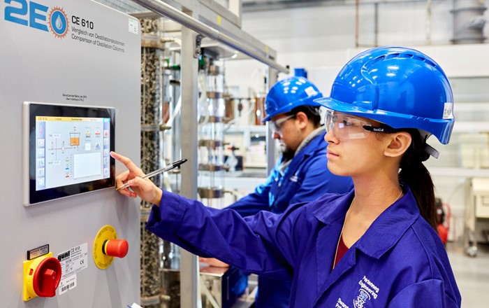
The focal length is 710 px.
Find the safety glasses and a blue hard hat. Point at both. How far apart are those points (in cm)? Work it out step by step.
Safety glasses: pixel (351, 126), depth ~ 134.6 cm
Blue hard hat: pixel (395, 90), depth ~ 129.4 cm
Gap in the image plane ~ 9.4 cm
Depth gap = 134.6 - 129.4 = 5.2 cm
Straight-line distance = sqrt(gap in the image plane**2 + depth gap**2) = sqrt(9.4**2 + 5.2**2) = 10.7 cm
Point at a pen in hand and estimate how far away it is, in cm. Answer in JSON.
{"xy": [157, 172], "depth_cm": 137.5}
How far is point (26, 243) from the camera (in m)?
1.15
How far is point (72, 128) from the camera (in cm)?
122.1
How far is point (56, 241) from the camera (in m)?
1.21
